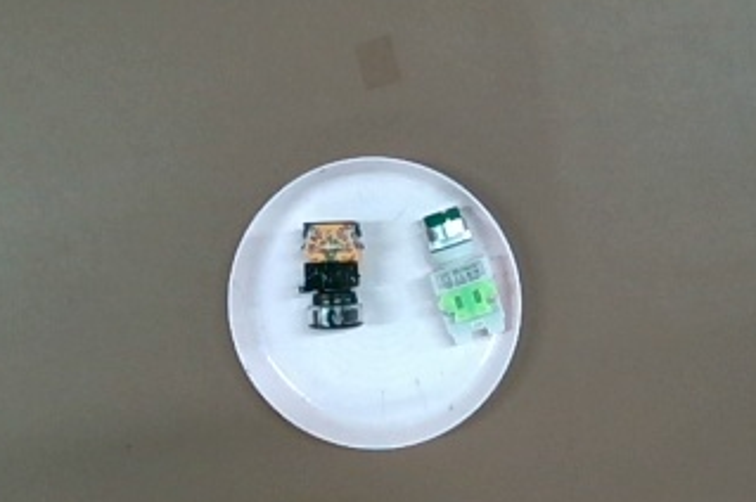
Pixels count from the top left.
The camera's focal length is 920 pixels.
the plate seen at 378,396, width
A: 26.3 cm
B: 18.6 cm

B

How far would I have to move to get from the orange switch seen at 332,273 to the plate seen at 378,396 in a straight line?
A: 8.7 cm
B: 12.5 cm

A

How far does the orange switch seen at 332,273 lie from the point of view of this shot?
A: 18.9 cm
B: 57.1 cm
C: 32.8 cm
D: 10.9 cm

B

